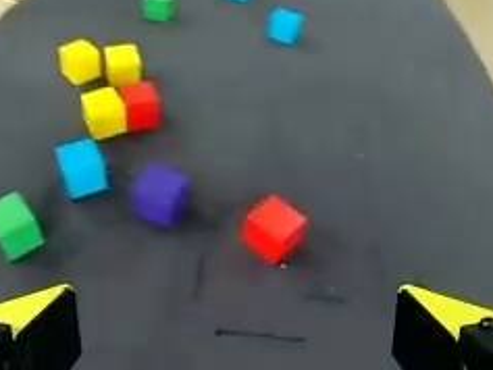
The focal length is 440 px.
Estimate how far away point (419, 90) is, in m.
0.483
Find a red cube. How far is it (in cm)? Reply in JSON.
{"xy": [275, 227], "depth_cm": 28.9}
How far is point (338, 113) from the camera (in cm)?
43.2
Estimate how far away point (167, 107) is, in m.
0.409
